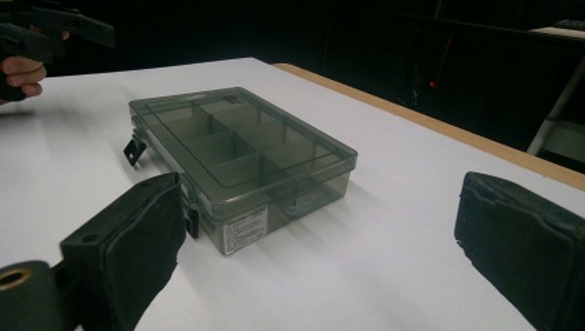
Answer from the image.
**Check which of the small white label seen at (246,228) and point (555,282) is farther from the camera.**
The small white label seen at (246,228)

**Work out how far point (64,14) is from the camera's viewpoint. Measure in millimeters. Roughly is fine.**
Around 334 millimeters

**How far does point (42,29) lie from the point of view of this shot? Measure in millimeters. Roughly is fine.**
Around 339 millimeters

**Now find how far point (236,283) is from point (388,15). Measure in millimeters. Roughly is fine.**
Around 1270 millimeters

